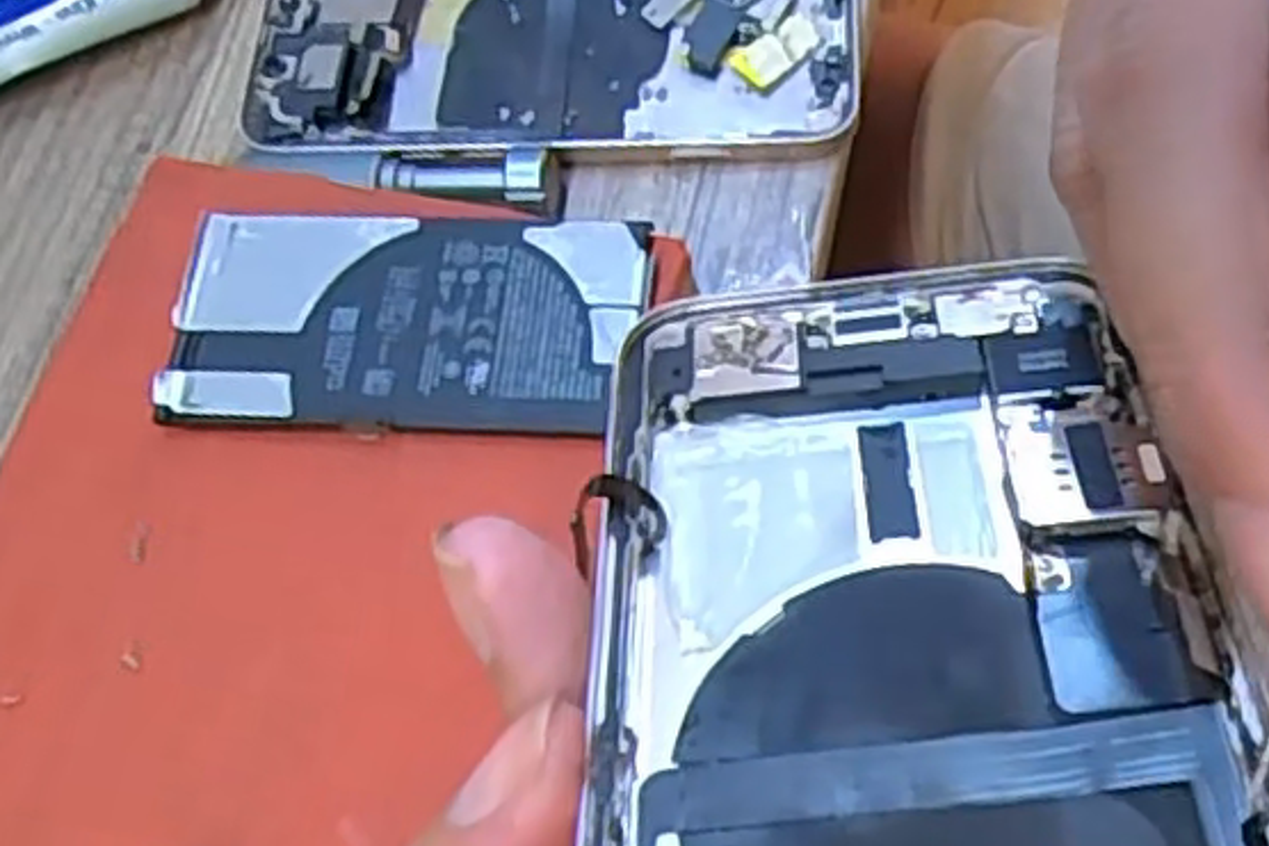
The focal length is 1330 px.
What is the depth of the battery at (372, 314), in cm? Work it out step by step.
Edges: (172, 317), (632, 329)
Real size ≈ 8.5 cm
Apparent size = √((632 − 172)² + (329 − 317)²) = 460 px
Depth = focal length × real size ÷ apparent size = 1330 × 8.5 ÷ 460 = 24.6 cm
